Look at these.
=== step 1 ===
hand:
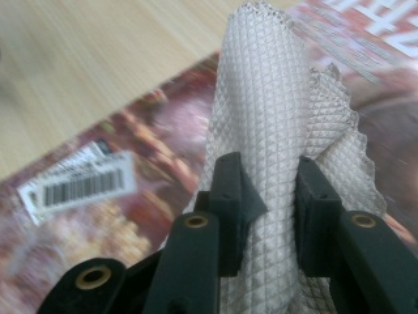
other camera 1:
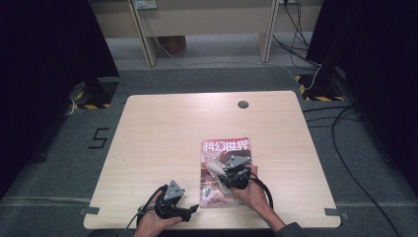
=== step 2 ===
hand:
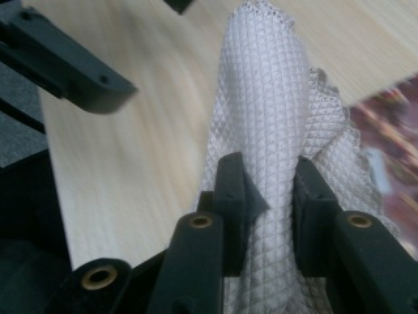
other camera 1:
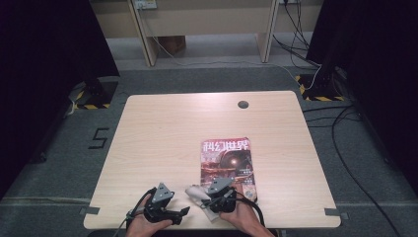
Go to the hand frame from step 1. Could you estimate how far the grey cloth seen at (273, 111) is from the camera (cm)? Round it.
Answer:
I'd estimate 8 cm.
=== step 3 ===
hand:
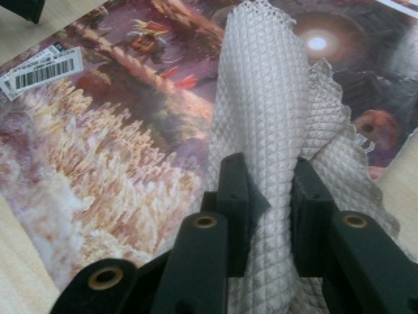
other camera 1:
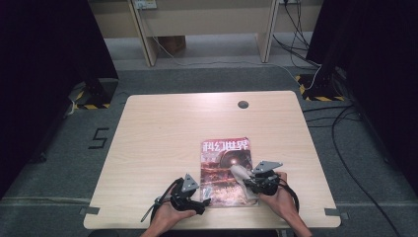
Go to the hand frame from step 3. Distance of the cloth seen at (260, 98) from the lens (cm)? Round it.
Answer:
That's 9 cm.
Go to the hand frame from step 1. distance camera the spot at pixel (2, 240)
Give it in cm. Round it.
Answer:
The depth is 12 cm.
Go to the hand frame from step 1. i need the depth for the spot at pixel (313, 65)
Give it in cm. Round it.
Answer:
14 cm, roughly.
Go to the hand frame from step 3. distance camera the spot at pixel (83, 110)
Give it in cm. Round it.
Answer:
The spot at pixel (83, 110) sits about 15 cm away.
